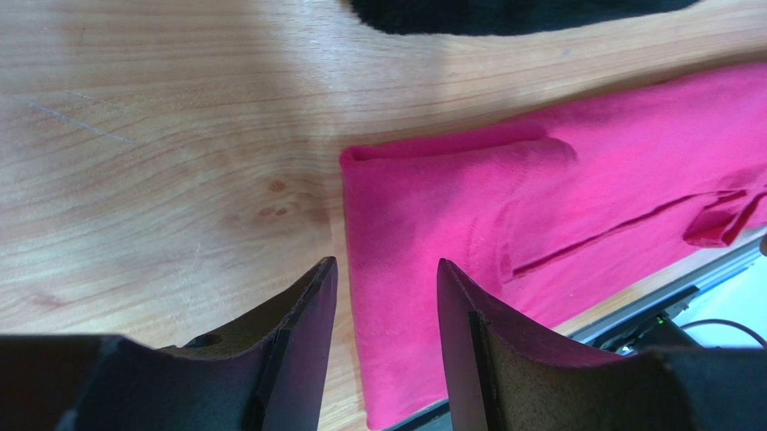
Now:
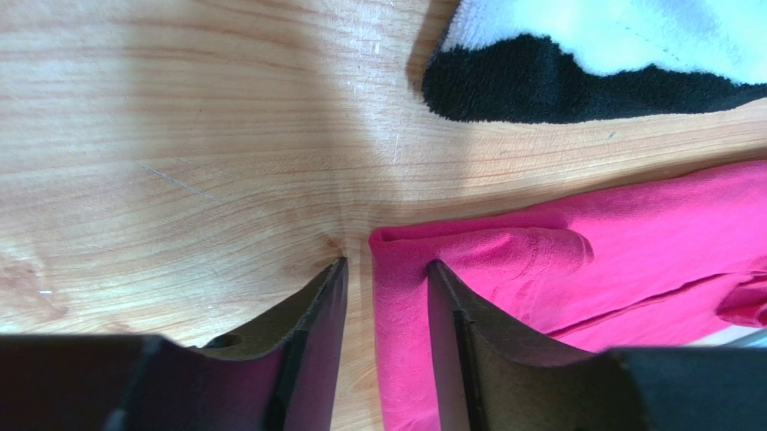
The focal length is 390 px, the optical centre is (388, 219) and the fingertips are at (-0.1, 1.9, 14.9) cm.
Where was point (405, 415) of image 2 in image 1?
[380, 349]
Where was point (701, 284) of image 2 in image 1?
[671, 207]
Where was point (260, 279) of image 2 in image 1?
[200, 233]
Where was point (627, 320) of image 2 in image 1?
[602, 248]
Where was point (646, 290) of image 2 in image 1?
[620, 214]
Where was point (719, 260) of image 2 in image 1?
[688, 181]
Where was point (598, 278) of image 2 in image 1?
[575, 202]
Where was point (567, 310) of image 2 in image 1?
[546, 238]
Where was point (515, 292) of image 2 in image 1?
[494, 218]
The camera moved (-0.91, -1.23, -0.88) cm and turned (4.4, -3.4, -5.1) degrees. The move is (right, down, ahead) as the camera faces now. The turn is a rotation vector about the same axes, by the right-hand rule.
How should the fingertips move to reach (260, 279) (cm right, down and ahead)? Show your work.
In image 1: (200, 233)
Lens distortion: small
With the camera's turn undone = (200, 233) rotated by (-4.4, 3.4, 5.1) degrees = (225, 247)
Disparity in x = 225 − 260 = -35 px
Pixels from centre = 225 − 388 = -163 px
Depth = (focal length × move right − pixels from centre × move ahead) / disparity = (390 × (-0.91) − (-163) × (-0.88)) / (-35) = (-354.9 − 143.44) / (-35) = -498.34 / (-35) = 14.2 cm
Right of the camera = (x − centre x) × depth / focal length = (260 − 388) × 14.2 / 390 = -4.7 cm
Down from the camera = (y − centre y) × depth / focal length = (279 − 219) × 14.2 / 390 = 2.2 cm
Offset = (right, down, depth) − fingertips = (-4.7, 2.2, 14.2) − (-0.1, 1.9, 14.9) = (-4.6, 0.3, -0.7) cm
Would closing now pinch that exact spot? maybe
